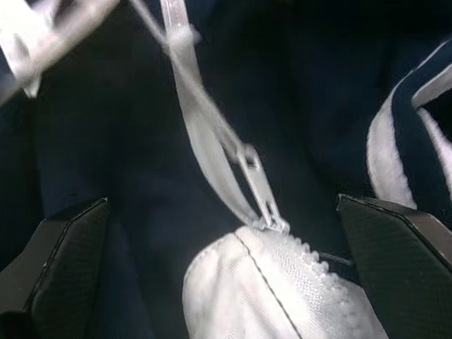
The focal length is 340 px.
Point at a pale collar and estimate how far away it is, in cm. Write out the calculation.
Location: (254, 319)
Edge pixels: (183, 306), (371, 306)
Apparent size = 371 - 183 = 188 px
Physical size ≈ 4.7 cm
Distance from the camera = focal length · physical size / apparent size = 340 · 4.7 / 188 = 8.5 cm
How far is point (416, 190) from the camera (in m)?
0.086
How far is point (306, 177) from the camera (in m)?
0.106
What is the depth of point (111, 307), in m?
0.089
